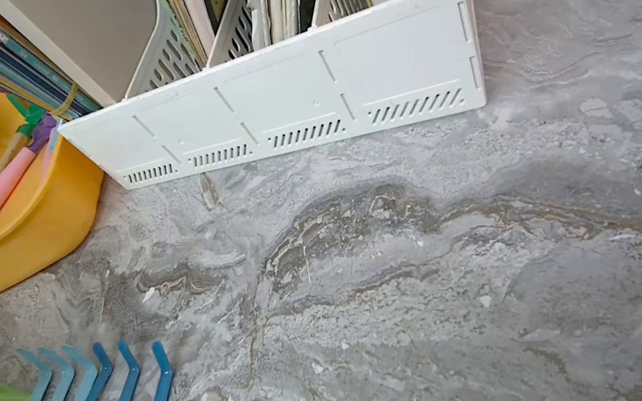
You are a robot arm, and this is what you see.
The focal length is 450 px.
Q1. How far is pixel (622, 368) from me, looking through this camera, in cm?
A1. 21 centimeters

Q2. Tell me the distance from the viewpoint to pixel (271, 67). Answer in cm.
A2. 29 centimeters

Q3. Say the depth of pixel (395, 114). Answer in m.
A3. 0.32 meters

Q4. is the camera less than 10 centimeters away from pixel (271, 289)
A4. no

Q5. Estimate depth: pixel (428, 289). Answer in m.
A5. 0.26 meters

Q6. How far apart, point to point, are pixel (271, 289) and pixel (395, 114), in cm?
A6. 14 centimeters

